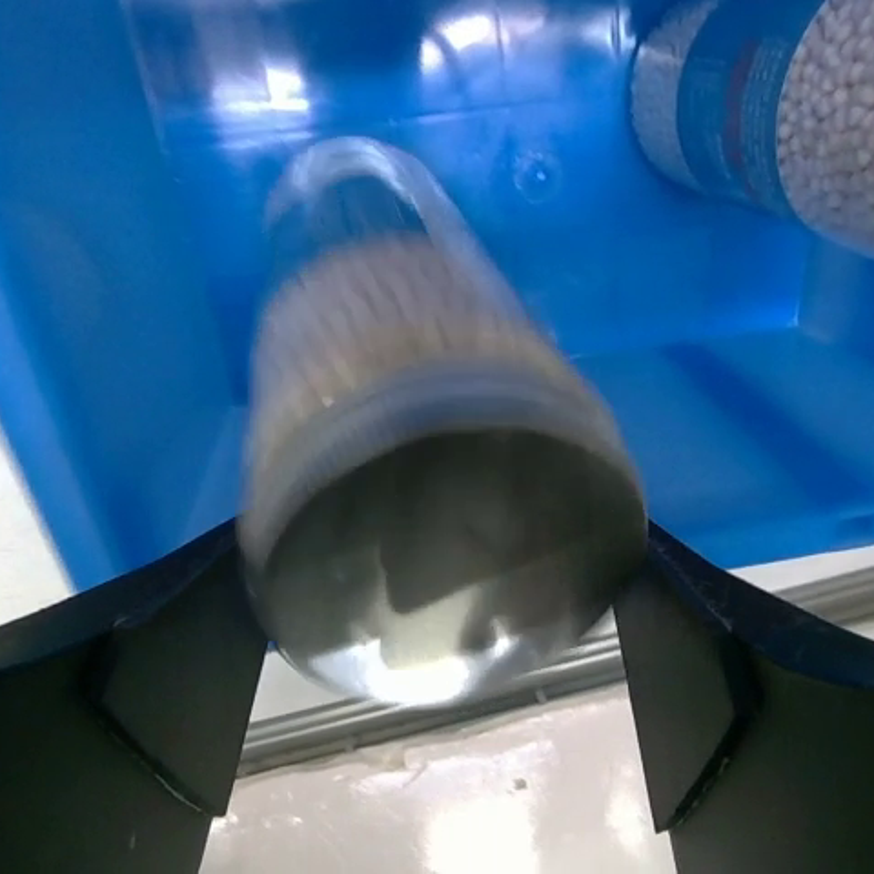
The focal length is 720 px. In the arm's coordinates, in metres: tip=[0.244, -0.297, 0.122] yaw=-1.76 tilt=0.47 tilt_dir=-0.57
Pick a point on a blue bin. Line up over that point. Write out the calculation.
Blue bin: pixel (95, 146)
Where the gripper would land: (443, 524)
Error right in the picture ≈ -0.070 m
Error up in the picture ≈ 0.071 m
Picture right, in the arm's axes = (cos(yaw), sin(yaw)) = (cos(-1.76), sin(-1.76)) = (-0.188, -0.982)
Picture up, in the arm's axes = (-sin(yaw), cos(yaw)) = (0.982, -0.188)
Move = error right × picture right + error up × picture up = -0.070 × (-0.188, -0.982) + 0.071 × (0.982, -0.188) = (0.083, 0.055) m
Goal = tip + move = (0.244, -0.297) + (0.083, 0.055) = (0.327, -0.242) m
Distance to move = √(0.083² + 0.055²) = 0.100 m
Lined up already (within 0.02 m)? 0.100 ≥ 0.02, so no
